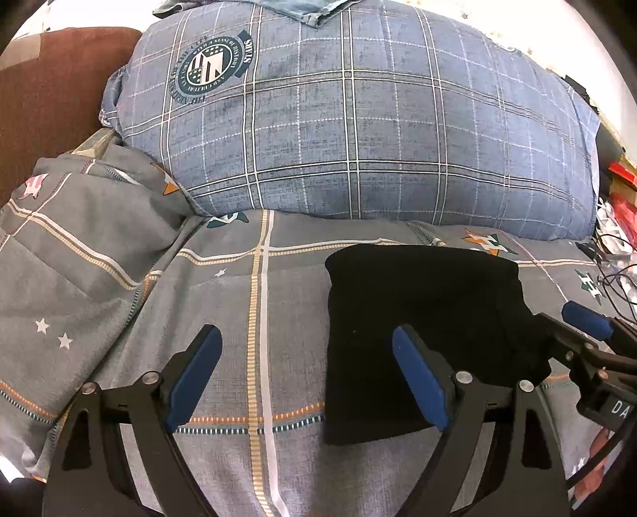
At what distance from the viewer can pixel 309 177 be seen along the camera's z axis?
1.208 feet

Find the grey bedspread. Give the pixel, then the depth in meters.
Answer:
(168, 317), 0.217 meters

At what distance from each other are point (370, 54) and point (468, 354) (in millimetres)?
433

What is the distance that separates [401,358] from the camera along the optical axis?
99 mm

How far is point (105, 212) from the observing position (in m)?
0.25

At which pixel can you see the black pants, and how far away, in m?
(422,315), 0.161 m

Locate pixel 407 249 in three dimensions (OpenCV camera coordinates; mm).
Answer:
(85, -9, 199)

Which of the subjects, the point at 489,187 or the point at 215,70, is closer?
the point at 215,70

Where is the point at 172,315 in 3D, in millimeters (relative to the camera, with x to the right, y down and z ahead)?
(-139, 57, 220)

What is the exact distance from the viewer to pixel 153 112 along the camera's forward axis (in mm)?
326

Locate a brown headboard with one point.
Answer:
[47, 88]

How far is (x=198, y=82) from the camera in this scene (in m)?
0.31

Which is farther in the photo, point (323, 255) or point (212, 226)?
point (212, 226)

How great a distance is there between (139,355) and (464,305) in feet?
0.94

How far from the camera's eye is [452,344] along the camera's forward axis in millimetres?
143

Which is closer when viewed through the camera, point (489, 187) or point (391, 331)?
point (391, 331)

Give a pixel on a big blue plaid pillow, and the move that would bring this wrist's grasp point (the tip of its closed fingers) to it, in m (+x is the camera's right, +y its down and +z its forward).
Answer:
(357, 130), offset (0.077, -0.235, 0.208)

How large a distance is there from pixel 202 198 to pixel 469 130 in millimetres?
488

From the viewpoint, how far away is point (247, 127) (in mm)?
341

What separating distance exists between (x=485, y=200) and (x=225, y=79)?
0.51 meters

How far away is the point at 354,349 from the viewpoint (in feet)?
0.49
